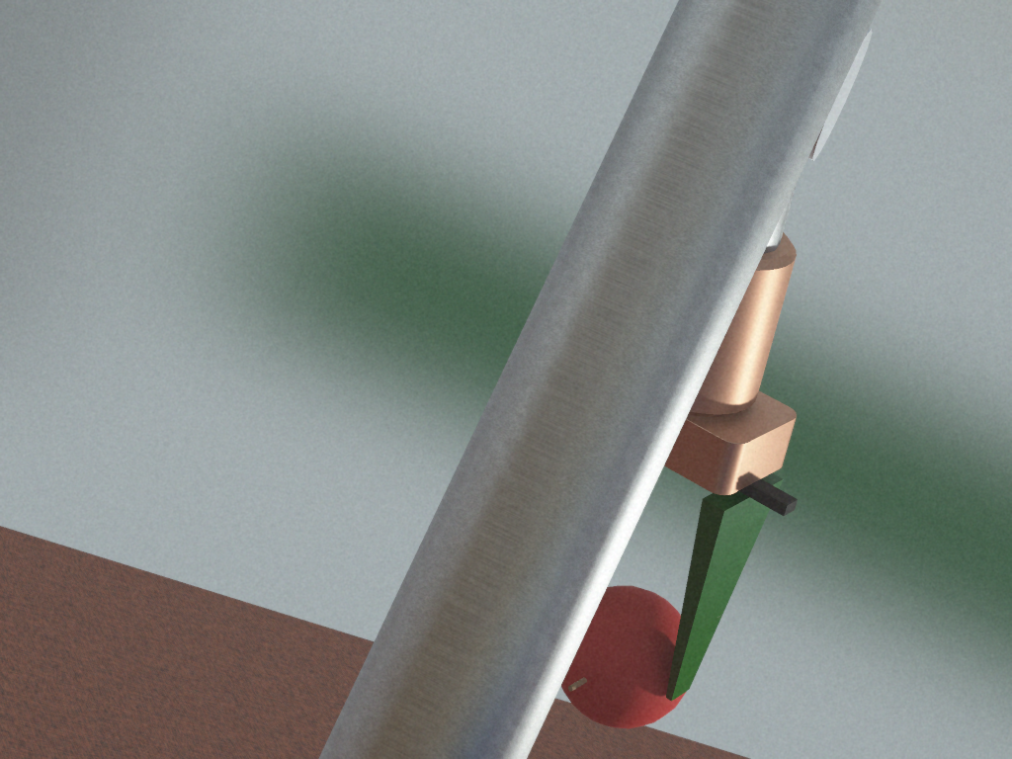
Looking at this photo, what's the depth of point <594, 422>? Approximately 42.8 cm.
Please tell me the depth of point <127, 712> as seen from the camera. 390.1 cm from the camera.
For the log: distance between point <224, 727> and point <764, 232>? That's roughly 373.7 cm.
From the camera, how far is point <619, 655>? Roughly 87.7 cm.
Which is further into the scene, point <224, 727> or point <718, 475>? Point <224, 727>, it's more distant.
